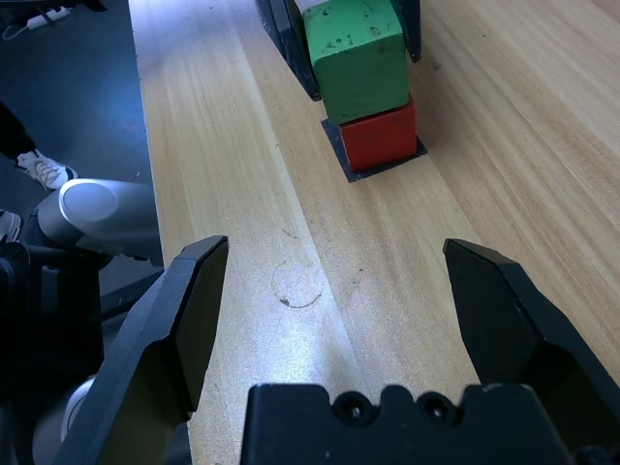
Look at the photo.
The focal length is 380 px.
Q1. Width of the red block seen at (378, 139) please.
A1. The red block seen at (378, 139): about 0.038m.

